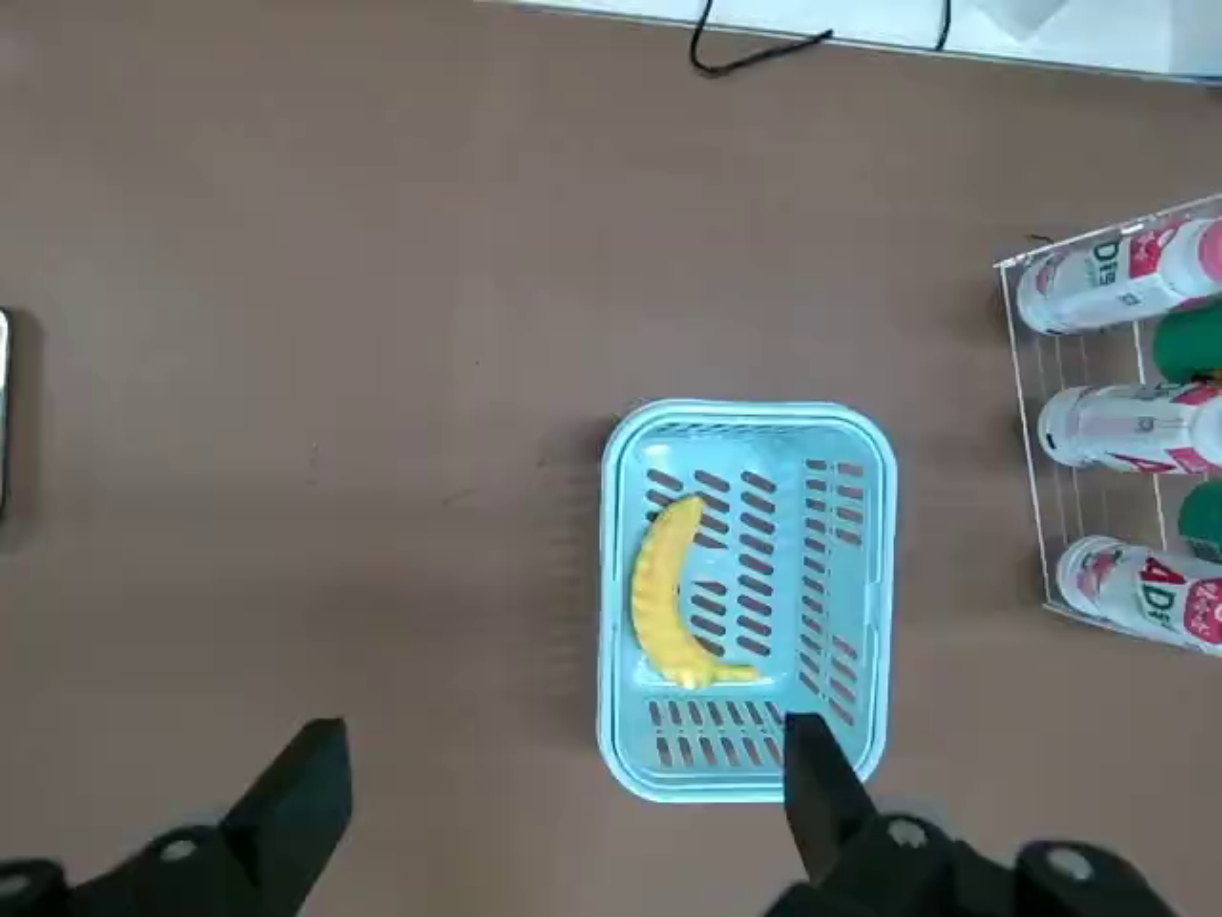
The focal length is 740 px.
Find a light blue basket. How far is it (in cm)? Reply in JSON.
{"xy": [791, 558], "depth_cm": 64.7}
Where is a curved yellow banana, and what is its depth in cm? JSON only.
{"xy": [669, 644], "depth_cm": 63.1}
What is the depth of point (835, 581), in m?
0.571
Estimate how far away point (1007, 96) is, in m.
0.647
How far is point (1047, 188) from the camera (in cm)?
65.2
